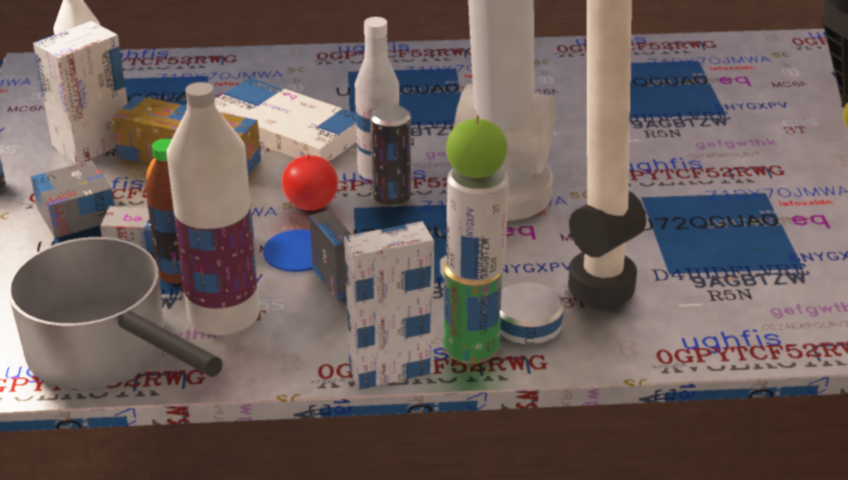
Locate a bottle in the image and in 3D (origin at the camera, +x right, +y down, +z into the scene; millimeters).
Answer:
(213, 218), at (-238, -24, 1520)

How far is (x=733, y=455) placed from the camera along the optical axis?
237.2 centimetres

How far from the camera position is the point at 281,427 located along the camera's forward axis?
2430 mm

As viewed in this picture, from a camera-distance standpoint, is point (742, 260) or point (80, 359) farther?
point (742, 260)

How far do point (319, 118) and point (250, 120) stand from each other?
0.121 meters

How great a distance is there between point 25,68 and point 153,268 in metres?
0.745

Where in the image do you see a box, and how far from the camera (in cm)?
(390, 304), 147.9 cm

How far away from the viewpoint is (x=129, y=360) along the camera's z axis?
153.8 cm

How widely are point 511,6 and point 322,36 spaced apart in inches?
85.04

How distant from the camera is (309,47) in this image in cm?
223.8

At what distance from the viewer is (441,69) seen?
217.4cm

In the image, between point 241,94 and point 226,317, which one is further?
point 241,94

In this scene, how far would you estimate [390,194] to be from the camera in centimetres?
182.9

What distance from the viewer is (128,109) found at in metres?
1.927

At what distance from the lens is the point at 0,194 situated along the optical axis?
1870mm

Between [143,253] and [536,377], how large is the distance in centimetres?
48.7

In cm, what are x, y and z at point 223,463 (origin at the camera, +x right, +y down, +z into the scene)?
(-35.1, 39.2, 235.5)

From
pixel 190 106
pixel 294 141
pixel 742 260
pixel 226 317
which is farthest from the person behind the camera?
pixel 294 141

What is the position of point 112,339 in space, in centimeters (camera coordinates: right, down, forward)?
(-34.9, 11.2, 150.7)
